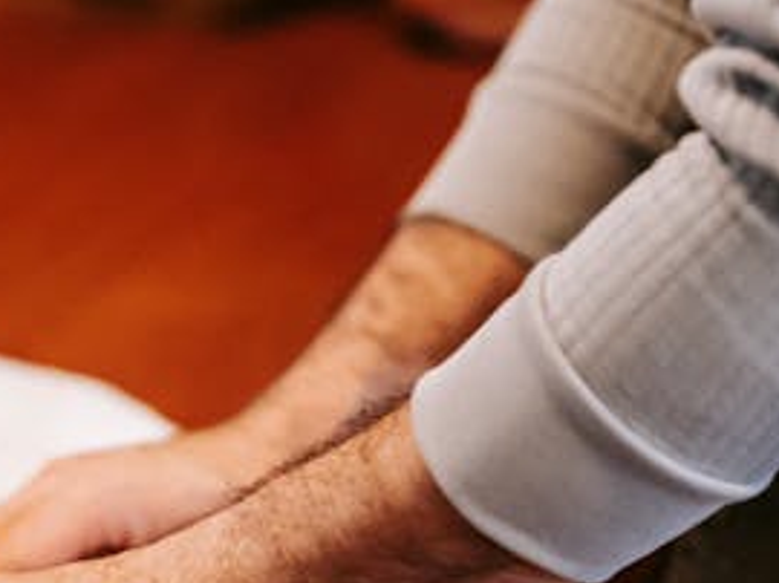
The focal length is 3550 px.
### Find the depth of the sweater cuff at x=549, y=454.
101.4 cm

